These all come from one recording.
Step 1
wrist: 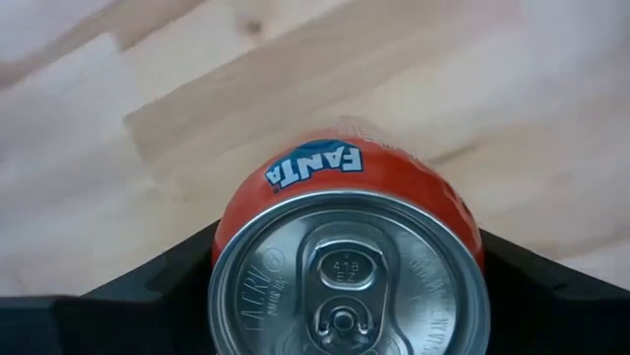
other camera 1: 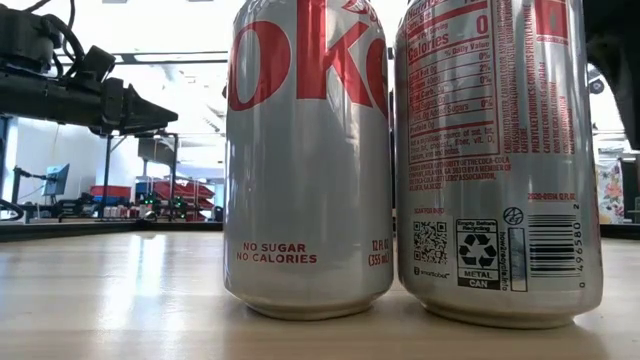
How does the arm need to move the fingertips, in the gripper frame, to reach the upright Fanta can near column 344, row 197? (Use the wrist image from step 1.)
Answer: 0.2 inches left, 1.1 inches up and 1.5 inches back from the fingertips.
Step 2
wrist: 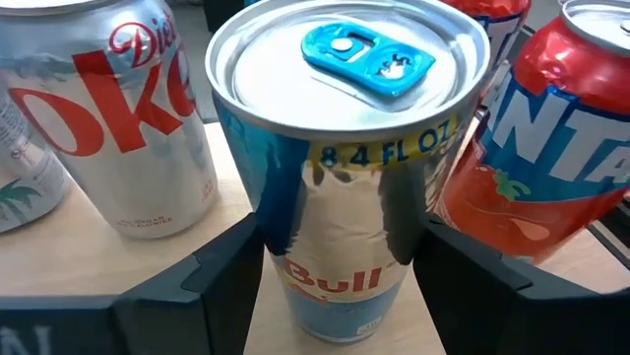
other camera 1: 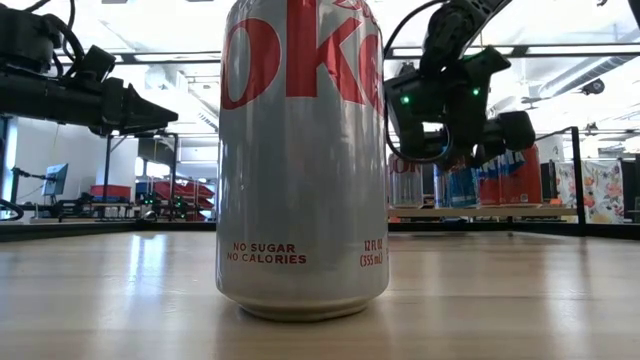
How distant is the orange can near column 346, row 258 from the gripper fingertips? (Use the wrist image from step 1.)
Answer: Around 1.6 inches, I'd say.
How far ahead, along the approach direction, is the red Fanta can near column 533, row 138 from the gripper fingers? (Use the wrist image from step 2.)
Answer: Roughly 0.9 inches ahead of the tips.
